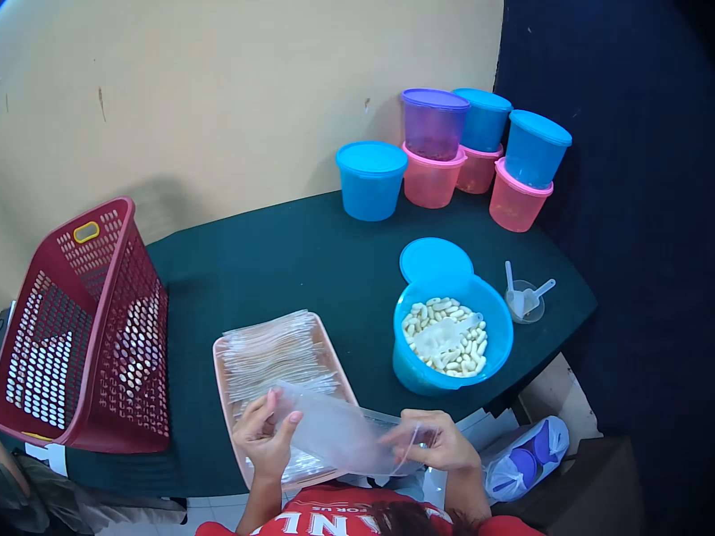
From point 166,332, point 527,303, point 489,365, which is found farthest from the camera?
point 527,303

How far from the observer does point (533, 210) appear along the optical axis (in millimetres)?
801

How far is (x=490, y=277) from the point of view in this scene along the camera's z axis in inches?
27.44

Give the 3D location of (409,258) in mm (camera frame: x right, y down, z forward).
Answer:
(138, -25, 716)

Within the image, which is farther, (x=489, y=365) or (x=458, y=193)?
(x=458, y=193)

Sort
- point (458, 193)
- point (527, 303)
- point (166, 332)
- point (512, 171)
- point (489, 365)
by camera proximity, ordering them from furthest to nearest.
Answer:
point (458, 193) > point (512, 171) > point (527, 303) > point (166, 332) > point (489, 365)

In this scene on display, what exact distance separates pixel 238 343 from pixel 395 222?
1.911 ft

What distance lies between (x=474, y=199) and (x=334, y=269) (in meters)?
0.582

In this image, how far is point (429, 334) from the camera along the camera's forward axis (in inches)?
19.32

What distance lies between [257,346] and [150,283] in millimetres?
324

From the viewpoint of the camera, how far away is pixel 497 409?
1.135 m

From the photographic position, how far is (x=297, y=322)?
50.2cm

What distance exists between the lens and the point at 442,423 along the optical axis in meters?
0.242

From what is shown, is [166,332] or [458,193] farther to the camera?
[458,193]

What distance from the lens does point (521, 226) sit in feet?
2.626

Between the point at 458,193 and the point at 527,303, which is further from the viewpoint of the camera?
the point at 458,193

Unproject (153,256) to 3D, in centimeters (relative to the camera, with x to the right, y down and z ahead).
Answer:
(-63.9, -3.2, 68.7)

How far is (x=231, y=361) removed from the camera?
17.16 inches

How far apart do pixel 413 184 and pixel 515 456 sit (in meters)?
1.025

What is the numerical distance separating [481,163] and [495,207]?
0.297 m

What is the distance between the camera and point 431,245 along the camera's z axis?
74.5 centimetres

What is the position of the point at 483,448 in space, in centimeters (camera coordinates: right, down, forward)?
(56.4, 78.7, 91.2)

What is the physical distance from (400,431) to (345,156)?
2.269 feet
